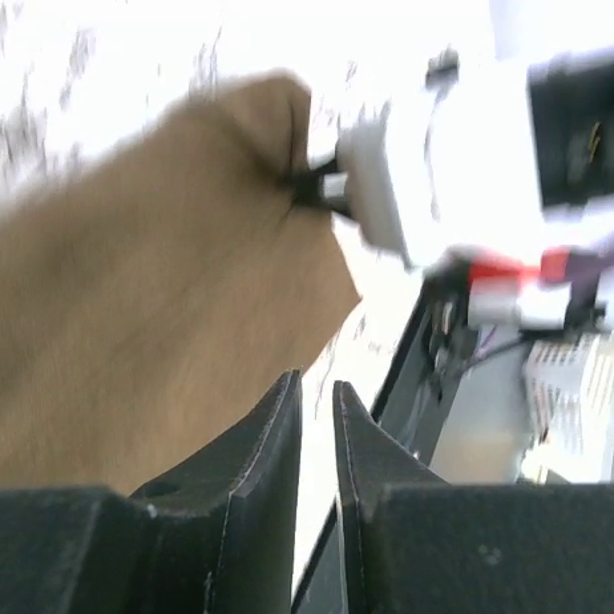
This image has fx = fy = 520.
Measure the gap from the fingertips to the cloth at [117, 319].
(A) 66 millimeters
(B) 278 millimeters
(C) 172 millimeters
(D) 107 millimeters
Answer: D
